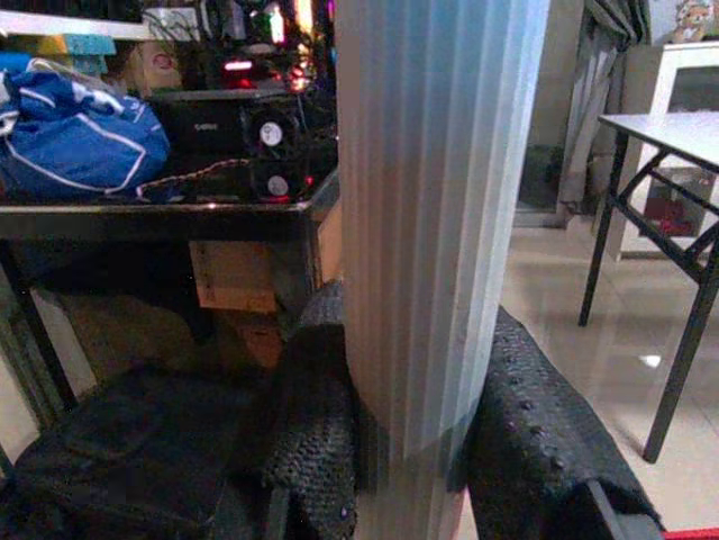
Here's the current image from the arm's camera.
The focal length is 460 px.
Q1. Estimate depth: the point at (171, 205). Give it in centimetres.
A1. 80.6 centimetres

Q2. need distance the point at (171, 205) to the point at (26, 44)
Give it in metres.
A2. 0.525 metres

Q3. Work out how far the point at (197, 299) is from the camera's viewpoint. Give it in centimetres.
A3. 100.6 centimetres

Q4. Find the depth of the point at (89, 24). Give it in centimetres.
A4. 100.2 centimetres

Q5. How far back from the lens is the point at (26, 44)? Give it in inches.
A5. 37.5 inches

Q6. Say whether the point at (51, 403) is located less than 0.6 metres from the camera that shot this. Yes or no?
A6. no

